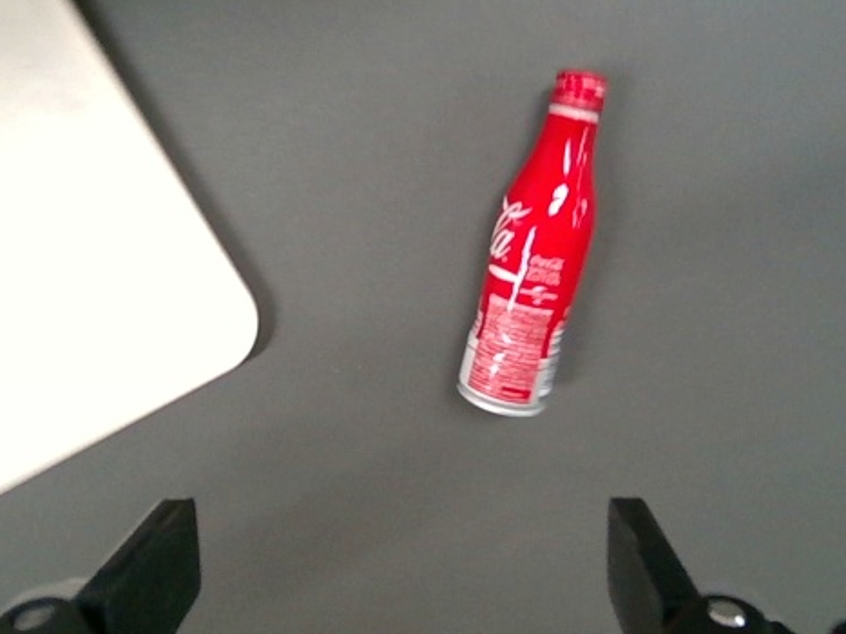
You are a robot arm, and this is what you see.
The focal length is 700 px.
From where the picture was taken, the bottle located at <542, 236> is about 36.5 cm away.
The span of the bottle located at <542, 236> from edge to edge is 5.0 cm.
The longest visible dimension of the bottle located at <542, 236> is 18.8 cm.
